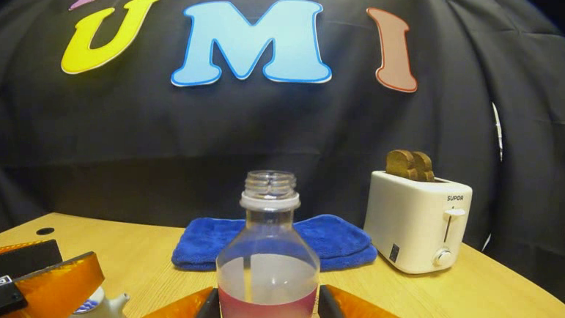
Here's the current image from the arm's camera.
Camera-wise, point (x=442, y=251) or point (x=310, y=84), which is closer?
point (x=442, y=251)
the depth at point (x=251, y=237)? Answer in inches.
~4.1 inches
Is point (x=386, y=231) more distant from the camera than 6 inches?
yes
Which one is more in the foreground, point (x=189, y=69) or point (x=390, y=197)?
point (x=390, y=197)
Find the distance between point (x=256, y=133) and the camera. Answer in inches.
~19.1 inches
